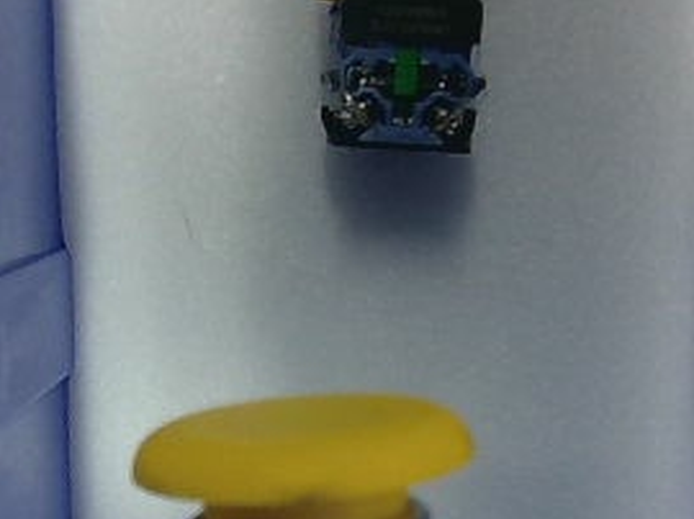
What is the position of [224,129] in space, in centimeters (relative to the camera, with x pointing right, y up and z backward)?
(-3.2, 3.4, -31.5)

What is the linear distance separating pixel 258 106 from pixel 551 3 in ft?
0.262

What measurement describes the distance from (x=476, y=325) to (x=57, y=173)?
11.8 cm

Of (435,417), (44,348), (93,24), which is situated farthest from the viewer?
(93,24)

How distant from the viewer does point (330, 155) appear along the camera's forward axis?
0.318 metres

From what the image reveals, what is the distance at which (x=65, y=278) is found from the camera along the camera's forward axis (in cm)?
30.4

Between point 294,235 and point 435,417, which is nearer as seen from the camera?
point 435,417

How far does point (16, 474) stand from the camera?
258 millimetres

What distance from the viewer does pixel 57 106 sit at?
310mm

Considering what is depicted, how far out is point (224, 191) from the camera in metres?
0.316

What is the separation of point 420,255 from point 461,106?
1.86 inches

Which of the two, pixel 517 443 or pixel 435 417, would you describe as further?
pixel 517 443

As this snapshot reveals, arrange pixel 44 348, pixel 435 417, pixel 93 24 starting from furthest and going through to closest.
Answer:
pixel 93 24
pixel 44 348
pixel 435 417

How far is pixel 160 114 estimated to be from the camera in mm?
313

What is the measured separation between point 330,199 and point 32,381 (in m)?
0.096

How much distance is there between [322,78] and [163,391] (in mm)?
94

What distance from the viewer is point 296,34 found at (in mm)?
315

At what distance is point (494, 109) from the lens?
32.1cm

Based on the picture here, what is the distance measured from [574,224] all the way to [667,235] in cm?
2.5

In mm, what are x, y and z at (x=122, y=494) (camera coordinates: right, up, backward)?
(-61, -64, -319)

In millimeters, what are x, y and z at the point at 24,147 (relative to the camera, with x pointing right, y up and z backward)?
(-74, 26, -272)

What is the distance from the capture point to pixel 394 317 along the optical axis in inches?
12.72

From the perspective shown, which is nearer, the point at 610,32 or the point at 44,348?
the point at 44,348
